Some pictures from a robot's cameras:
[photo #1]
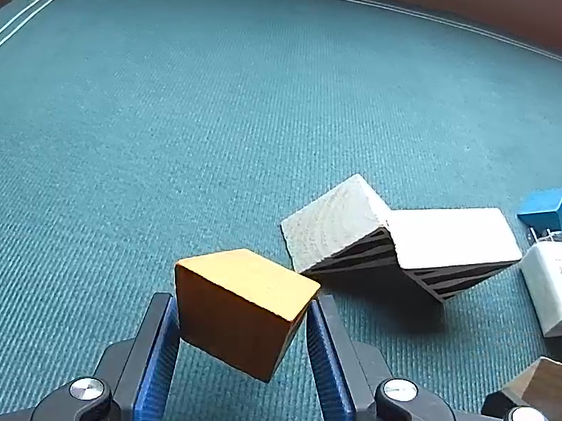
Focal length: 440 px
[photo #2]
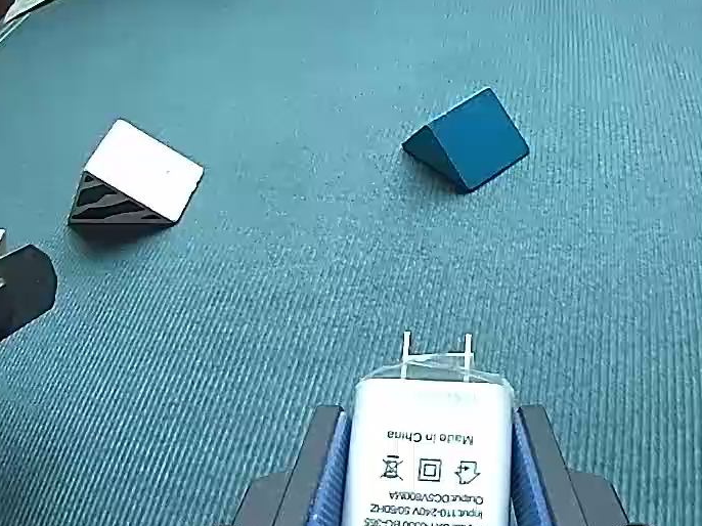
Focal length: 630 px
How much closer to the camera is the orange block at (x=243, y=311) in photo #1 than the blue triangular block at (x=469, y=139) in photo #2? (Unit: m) 0.112 m
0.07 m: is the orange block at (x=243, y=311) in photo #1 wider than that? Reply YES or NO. NO
